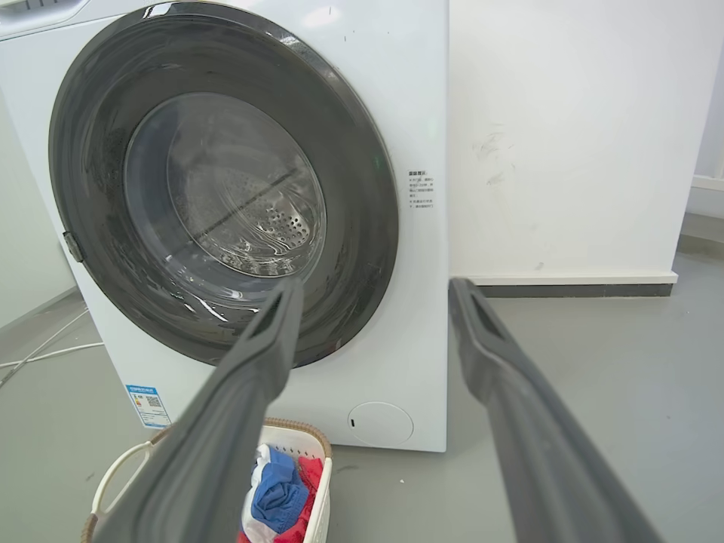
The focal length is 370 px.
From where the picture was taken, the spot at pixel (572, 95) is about 87.6 cm away.
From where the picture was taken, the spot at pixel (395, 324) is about 54.6 cm away.
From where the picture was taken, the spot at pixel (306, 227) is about 55.1 cm away.
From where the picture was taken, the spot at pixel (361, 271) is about 47.5 cm away.
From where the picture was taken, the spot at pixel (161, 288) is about 57.6 cm away.
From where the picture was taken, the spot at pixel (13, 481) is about 71.2 cm away.
